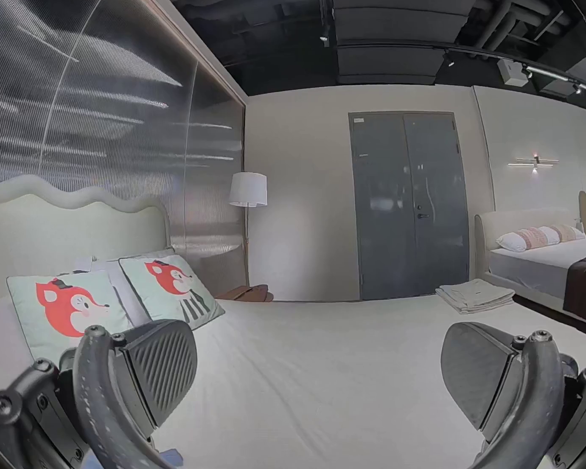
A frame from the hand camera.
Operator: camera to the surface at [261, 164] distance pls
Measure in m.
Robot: 2.96 m.
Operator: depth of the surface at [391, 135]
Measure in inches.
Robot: 103 in.
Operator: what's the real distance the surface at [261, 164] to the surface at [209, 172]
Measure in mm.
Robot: 908 mm.
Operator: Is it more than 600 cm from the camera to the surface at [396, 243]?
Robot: No.
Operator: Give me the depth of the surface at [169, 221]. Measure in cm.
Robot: 163 cm.
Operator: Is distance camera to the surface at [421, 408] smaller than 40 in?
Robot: Yes.
